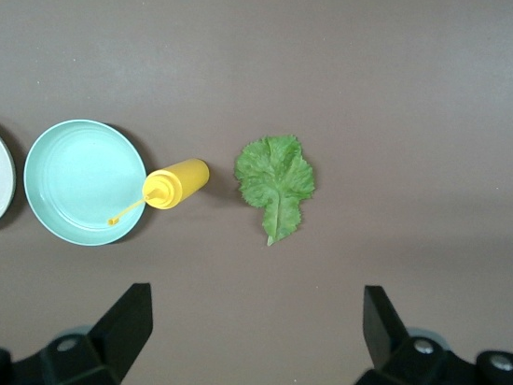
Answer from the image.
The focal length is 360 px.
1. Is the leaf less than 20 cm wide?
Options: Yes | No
Yes
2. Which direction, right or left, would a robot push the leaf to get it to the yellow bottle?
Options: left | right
left
